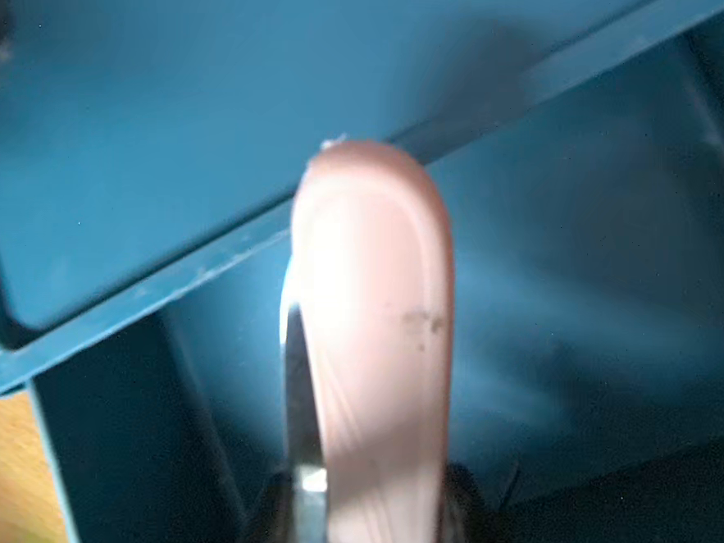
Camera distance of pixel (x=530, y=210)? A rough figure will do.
It's 6 in away.

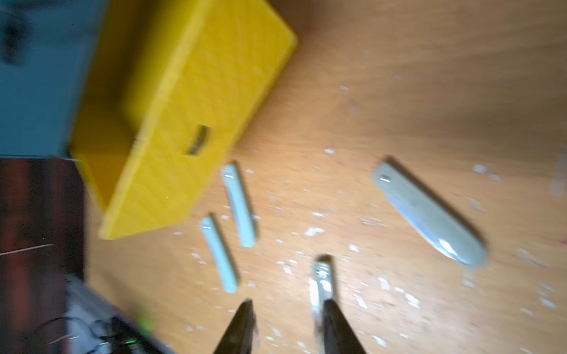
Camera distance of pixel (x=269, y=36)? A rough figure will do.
It's 6 in away.

